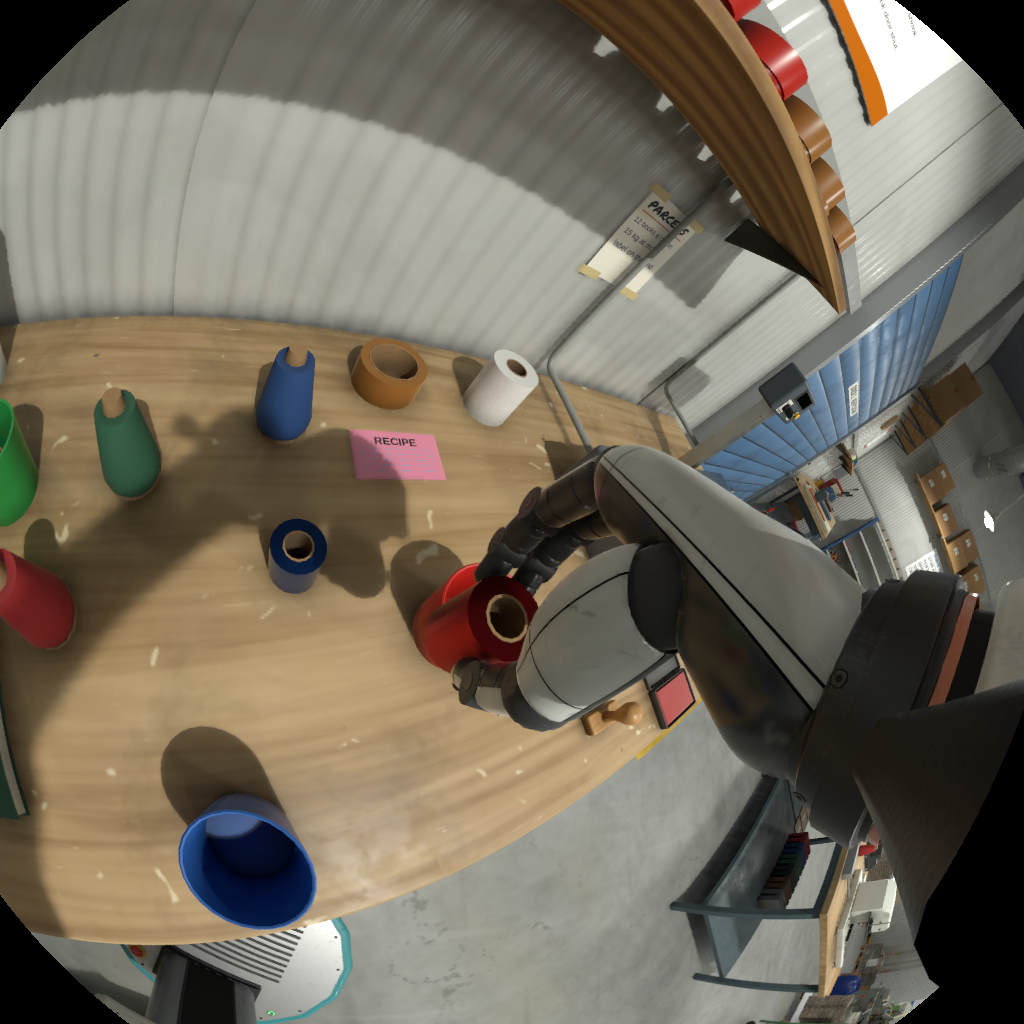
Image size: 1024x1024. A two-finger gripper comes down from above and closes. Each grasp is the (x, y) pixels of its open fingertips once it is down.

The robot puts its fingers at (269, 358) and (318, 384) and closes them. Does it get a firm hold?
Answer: Yes

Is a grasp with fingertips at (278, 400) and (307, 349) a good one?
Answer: Yes

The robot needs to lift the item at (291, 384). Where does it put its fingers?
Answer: [[262, 371], [322, 382]]

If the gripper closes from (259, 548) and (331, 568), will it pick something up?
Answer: Yes

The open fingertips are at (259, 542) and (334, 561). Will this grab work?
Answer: Yes

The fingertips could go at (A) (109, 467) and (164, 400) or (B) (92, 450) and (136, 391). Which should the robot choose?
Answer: B

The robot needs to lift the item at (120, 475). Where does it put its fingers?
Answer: [[96, 456], [141, 390]]

